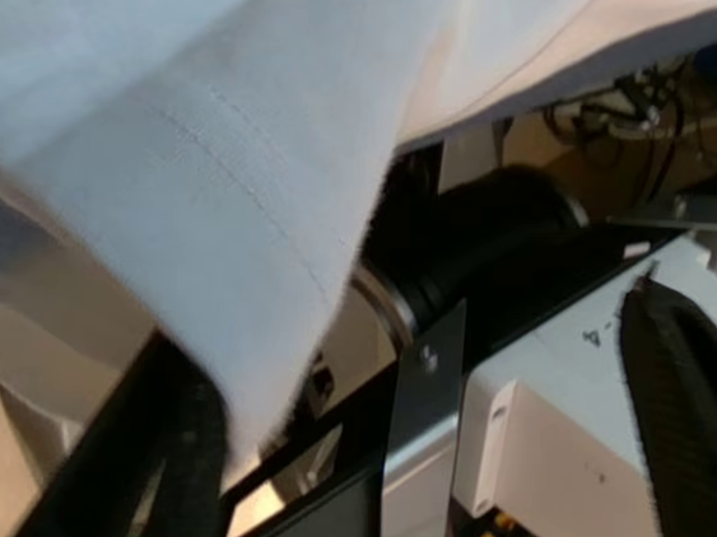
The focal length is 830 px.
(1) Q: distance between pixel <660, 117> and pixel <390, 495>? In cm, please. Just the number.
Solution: 126
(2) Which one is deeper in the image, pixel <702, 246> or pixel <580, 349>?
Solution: pixel <702, 246>
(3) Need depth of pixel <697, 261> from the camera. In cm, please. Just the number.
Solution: 51
